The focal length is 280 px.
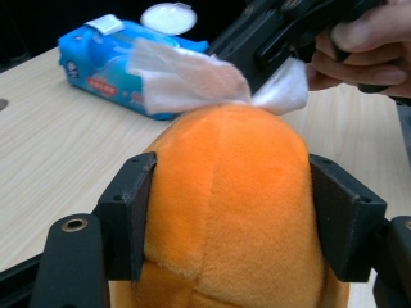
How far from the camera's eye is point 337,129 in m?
0.318

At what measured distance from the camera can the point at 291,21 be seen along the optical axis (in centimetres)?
12.7

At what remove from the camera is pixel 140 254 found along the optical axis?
0.078 m

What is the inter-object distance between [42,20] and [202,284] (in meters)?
1.344

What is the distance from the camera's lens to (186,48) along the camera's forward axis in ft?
1.145

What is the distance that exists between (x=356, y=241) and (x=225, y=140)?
0.046m

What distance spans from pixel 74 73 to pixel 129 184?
0.363 meters

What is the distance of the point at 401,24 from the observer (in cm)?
14.0

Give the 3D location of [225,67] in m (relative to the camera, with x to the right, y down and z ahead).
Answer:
(0.008, -0.036, 0.116)

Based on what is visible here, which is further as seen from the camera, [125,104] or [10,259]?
[125,104]

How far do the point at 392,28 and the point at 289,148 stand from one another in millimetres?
101

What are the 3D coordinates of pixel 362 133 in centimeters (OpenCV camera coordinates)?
(17.5, -2.2, 31.0)

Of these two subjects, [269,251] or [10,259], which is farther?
[10,259]

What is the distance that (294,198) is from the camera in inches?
3.40

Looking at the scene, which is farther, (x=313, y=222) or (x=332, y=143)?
(x=332, y=143)

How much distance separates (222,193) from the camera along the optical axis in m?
0.083

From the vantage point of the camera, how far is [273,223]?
8.1cm

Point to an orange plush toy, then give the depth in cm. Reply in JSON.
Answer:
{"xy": [229, 212], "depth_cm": 8.1}
